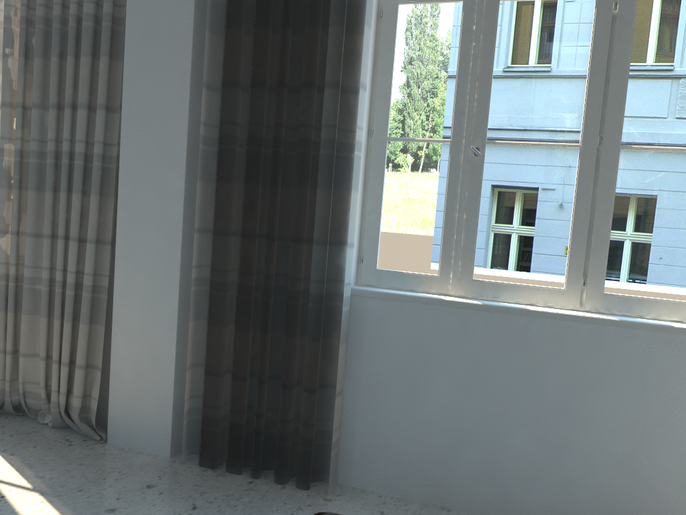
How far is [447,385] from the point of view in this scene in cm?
258

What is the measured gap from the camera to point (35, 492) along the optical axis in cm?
247

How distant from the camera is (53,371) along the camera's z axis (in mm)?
3078

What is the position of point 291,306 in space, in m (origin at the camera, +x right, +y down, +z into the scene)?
(-0.23, 0.19, 2.64)

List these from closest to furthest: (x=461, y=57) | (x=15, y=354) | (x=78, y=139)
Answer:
(x=461, y=57), (x=78, y=139), (x=15, y=354)

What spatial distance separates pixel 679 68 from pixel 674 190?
477 millimetres

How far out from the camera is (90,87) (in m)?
2.97

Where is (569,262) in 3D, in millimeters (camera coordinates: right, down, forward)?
(947, -10, 2488)

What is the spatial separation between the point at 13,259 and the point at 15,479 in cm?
117

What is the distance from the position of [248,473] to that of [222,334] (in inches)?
26.5

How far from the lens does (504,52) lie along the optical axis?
253cm

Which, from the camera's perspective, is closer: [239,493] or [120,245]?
[239,493]

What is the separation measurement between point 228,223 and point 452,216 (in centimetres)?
101

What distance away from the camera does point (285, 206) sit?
2.74 m

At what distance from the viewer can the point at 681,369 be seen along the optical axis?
7.52 ft

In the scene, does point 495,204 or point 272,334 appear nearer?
point 495,204

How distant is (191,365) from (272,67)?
1455mm

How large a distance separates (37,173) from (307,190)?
5.02 ft

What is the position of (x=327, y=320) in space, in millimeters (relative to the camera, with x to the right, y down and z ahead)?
(-72, 253, 2698)

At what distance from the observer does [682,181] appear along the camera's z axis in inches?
92.4

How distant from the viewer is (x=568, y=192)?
2478mm

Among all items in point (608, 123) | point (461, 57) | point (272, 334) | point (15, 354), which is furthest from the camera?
point (15, 354)
